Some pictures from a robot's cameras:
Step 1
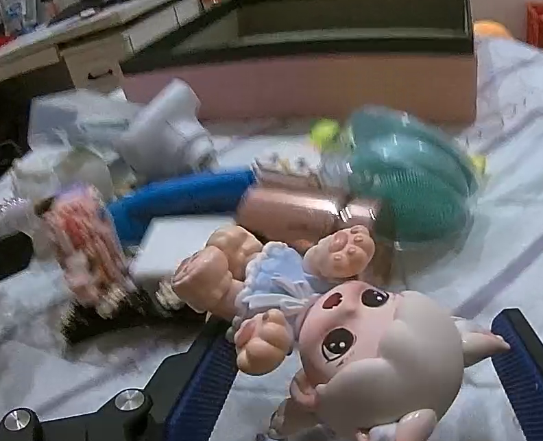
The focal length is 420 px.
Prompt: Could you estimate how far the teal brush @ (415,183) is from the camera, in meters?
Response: 0.161

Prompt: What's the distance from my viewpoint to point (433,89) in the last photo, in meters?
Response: 0.240

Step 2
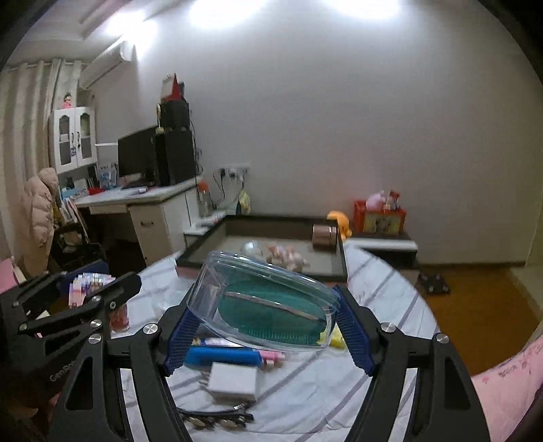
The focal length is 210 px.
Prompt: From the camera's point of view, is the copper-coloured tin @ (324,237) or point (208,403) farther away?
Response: copper-coloured tin @ (324,237)

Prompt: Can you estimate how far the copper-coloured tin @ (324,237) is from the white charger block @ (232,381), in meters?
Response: 0.339

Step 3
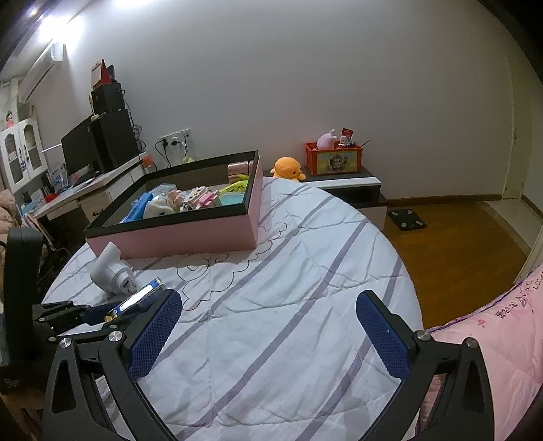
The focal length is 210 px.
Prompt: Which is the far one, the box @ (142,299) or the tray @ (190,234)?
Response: tray

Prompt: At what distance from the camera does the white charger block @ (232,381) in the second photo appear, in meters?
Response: 0.173

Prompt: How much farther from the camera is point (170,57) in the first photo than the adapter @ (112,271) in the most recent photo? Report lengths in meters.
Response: 0.115

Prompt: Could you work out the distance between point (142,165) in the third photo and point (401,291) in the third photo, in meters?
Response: 1.501

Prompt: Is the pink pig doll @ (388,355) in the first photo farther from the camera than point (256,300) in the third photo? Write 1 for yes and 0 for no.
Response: 0

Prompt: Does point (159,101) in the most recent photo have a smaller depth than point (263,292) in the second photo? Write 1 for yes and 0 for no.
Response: 0

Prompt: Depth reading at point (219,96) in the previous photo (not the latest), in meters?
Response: 1.235

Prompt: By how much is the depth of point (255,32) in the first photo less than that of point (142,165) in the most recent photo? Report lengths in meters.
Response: 0.701

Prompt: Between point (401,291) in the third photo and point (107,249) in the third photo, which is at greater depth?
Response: point (107,249) in the third photo

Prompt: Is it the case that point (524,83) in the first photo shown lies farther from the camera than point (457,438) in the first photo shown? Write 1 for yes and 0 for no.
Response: 1

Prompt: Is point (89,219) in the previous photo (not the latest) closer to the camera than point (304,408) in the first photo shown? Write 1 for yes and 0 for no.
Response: 0

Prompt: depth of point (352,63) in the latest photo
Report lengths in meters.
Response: 0.921

